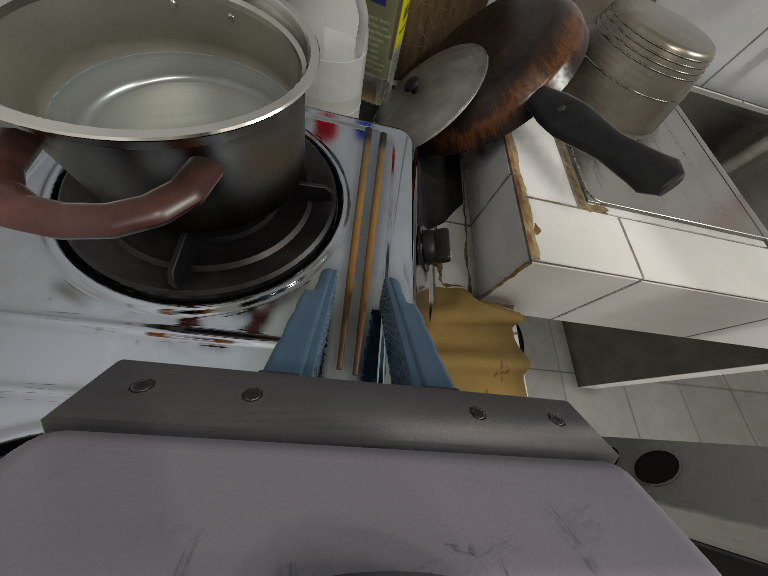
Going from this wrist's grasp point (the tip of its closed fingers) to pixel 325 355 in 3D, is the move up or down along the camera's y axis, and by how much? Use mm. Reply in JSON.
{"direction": "down", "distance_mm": 50}

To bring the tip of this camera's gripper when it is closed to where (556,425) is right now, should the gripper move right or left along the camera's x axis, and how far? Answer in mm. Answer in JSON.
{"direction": "right", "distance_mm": 67}

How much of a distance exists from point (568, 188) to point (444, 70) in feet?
0.76

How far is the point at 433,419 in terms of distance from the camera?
0.228 feet

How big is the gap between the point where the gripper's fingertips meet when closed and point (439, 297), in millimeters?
170

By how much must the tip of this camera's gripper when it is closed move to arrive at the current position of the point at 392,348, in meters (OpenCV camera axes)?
(0.023, 0.031, -0.070)

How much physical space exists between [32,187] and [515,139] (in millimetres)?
482

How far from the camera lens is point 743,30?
50.6 cm

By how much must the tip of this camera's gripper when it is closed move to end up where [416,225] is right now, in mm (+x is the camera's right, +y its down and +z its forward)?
(53, -65, 76)

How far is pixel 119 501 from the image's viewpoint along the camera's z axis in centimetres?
4.2

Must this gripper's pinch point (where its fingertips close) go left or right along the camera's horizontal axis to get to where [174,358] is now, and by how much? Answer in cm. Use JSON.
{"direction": "left", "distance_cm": 12.1}

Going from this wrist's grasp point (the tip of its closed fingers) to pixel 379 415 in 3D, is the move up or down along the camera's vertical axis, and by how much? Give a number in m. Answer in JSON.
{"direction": "down", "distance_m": 0.032}

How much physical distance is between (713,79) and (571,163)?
569 mm

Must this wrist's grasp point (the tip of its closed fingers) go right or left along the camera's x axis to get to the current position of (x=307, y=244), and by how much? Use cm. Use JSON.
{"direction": "left", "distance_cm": 4.7}

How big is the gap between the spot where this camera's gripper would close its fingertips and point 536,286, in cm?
22.7

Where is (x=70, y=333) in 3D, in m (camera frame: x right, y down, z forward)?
(-0.202, 0.029, 0.176)

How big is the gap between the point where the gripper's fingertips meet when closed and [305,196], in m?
0.11

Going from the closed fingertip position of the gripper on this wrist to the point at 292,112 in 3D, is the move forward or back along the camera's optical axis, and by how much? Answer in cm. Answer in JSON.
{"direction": "back", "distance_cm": 3.9}

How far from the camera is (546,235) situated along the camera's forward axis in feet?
0.95

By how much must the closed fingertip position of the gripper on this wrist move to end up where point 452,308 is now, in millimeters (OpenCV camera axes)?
(102, 25, 125)
